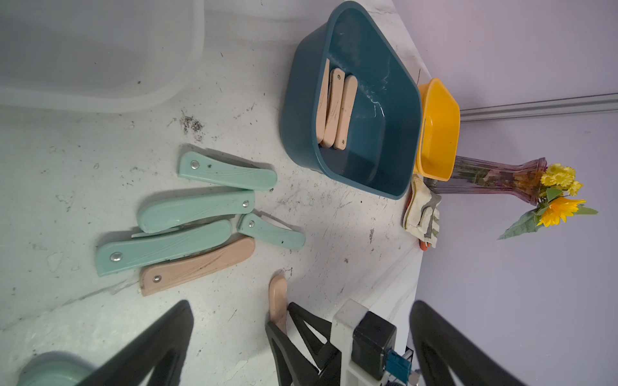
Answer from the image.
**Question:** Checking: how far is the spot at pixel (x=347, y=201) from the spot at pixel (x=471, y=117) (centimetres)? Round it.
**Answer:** It's about 61 centimeters.

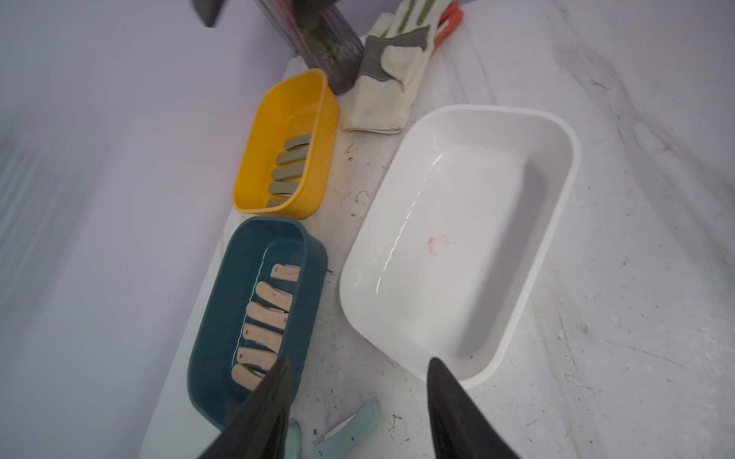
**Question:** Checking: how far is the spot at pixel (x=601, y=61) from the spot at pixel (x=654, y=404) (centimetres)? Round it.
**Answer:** It's about 30 centimeters.

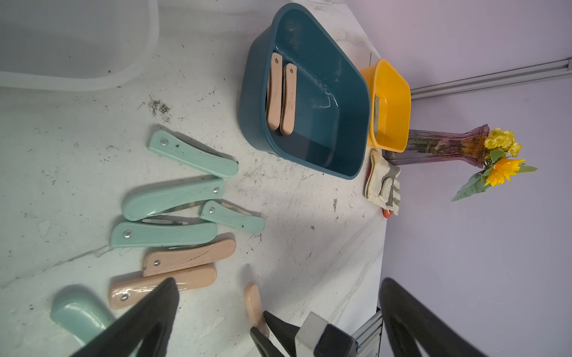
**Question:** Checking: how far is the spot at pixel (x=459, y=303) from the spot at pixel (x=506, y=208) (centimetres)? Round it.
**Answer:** It's about 29 centimeters.

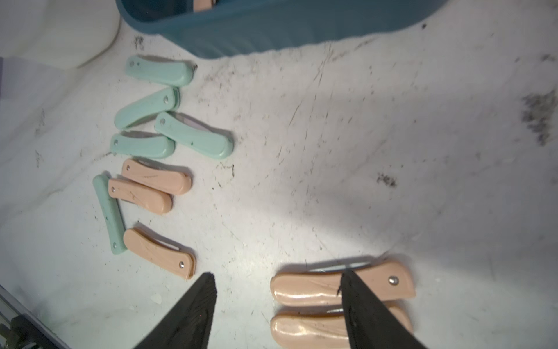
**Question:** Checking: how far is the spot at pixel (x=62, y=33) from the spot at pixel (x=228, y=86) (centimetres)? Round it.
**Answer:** It's about 20 centimeters.

